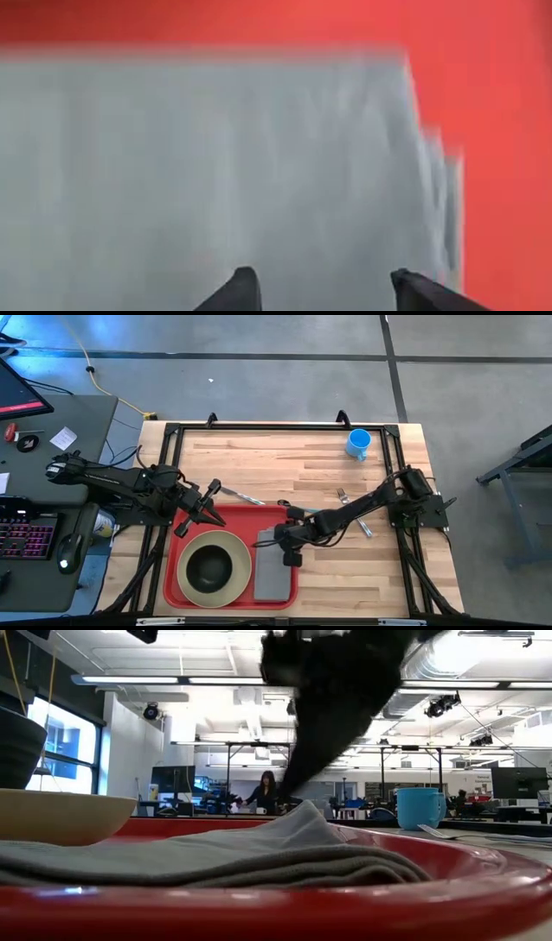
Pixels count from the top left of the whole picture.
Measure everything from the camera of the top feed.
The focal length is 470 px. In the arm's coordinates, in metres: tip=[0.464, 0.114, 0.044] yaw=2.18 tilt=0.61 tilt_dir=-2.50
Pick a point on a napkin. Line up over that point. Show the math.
Napkin: pixel (111, 222)
Going straight down, the gripper lands at: (326, 298)
Error right in the image ≈ -0.070 m
Error up in the image ≈ 0.025 m
Image right, in the arm's axes = (cos(yaw), sin(yaw)) = (cos(2.18), sin(2.18)) = (-0.572, 0.820)
Image up, in the arm's axes = (-sin(yaw), cos(yaw)) = (-0.820, -0.572)
Move = error right × image right + error up × image up = -0.070 × (-0.572, 0.820) + 0.025 × (-0.820, -0.572) = (0.020, -0.072) m
Goal = tip + move = (0.464, 0.114) + (0.020, -0.072) = (0.484, 0.042) m
Length of the move = √(0.020² + (-0.072)²) = 0.075 m
Lined up to begin with (within 0.02 m)? 0.075 ≥ 0.02, so no
